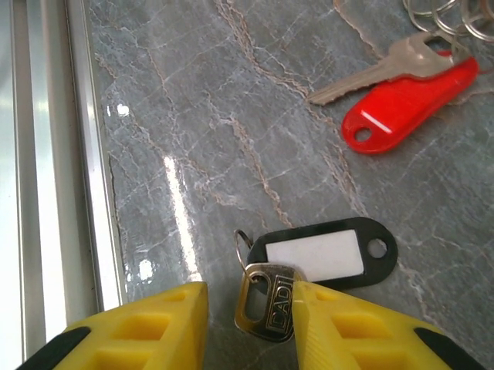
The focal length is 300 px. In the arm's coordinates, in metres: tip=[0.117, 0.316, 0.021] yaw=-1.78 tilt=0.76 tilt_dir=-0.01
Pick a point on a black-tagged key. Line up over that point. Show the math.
Black-tagged key: pixel (266, 312)
Going straight down, the gripper lands at: (254, 294)
Offset right in the picture ≈ 0.004 m
Offset up in the picture ≈ -0.005 m
Picture right, in the arm's axes = (cos(yaw), sin(yaw)) = (cos(-1.78), sin(-1.78)) = (-0.208, -0.978)
Picture up, in the arm's axes = (-sin(yaw), cos(yaw)) = (0.978, -0.208)
Move = offset right × picture right + offset up × picture up = 0.004 × (-0.208, -0.978) + (-0.005) × (0.978, -0.208) = (-0.006, -0.003) m
Target = tip + move = (0.117, 0.316) + (-0.006, -0.003) = (0.111, 0.313) m
Length of the move = √((-0.006)² + (-0.003)²) = 0.007 m
Lined up already (within 0.02 m)? 0.007 < 0.02, so yes
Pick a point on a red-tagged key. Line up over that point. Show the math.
Red-tagged key: pixel (409, 104)
Going straight down, the gripper lands at: (254, 294)
Offset right in the picture ≈ 0.055 m
Offset up in the picture ≈ 0.061 m
Picture right, in the arm's axes = (cos(yaw), sin(yaw)) = (cos(-1.78), sin(-1.78)) = (-0.208, -0.978)
Picture up, in the arm's axes = (-sin(yaw), cos(yaw)) = (0.978, -0.208)
Move = offset right × picture right + offset up × picture up = 0.055 × (-0.208, -0.978) + 0.061 × (0.978, -0.208) = (0.048, -0.066) m
Target = tip + move = (0.117, 0.316) + (0.048, -0.066) = (0.165, 0.250) m
Length of the move = √(0.048² + (-0.066)²) = 0.082 m
Lined up already (within 0.02 m)? 0.082 ≥ 0.02, so no
